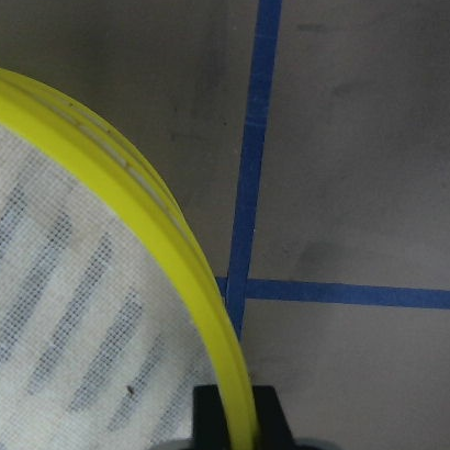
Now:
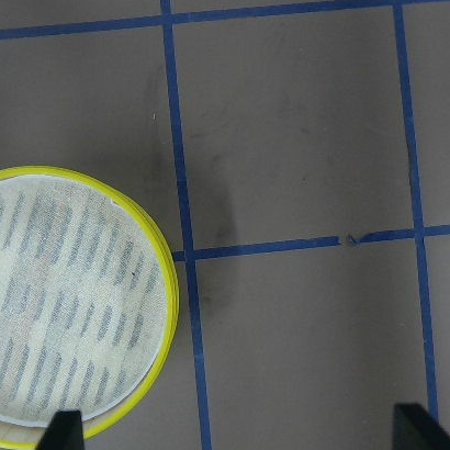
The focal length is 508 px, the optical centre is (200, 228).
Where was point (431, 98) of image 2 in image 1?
out of view
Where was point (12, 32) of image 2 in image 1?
out of view
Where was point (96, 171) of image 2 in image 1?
[61, 64]
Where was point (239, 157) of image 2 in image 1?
[390, 99]
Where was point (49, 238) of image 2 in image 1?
out of view
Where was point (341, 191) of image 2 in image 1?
out of view
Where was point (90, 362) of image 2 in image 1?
out of view
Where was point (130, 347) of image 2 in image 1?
out of view
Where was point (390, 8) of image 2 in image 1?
out of view
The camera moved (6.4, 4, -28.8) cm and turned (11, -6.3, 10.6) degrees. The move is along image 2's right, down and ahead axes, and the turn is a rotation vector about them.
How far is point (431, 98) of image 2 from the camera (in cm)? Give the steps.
Same point in image 1: out of view, so can't triangulate
Depth by eye: about 52.4 cm
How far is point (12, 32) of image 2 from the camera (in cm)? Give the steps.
Same point in image 1: out of view, so can't triangulate
Depth by eye: about 50.7 cm
